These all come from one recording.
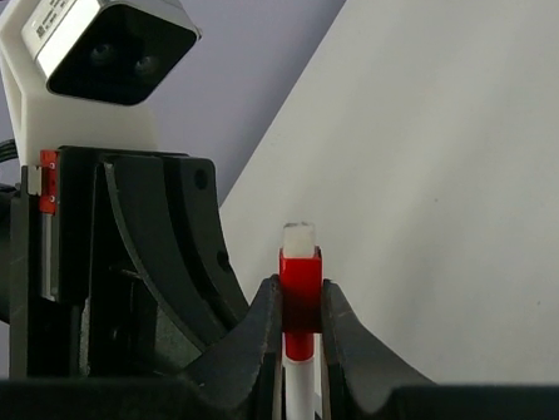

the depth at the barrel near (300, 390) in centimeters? about 14.9 cm
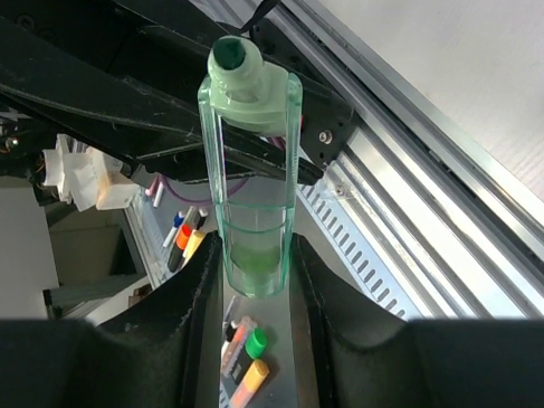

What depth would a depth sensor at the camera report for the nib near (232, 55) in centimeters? about 9.1 cm
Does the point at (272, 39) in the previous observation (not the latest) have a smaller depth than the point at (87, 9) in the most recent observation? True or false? false
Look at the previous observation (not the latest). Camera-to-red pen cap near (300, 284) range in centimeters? about 14.0 cm
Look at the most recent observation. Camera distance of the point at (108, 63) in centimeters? about 16.2 cm
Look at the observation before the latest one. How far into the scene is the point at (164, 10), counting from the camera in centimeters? about 17.3 cm
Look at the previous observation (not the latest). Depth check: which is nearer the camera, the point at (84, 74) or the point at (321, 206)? the point at (84, 74)
